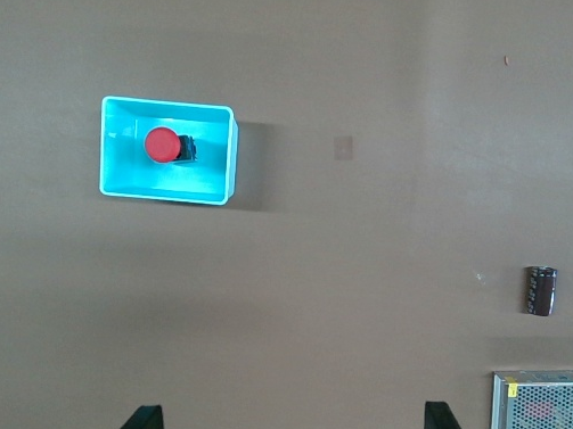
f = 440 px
how wide the red button is? Round it. Tell me briefly.
Answer:
Best guess: 4 cm.
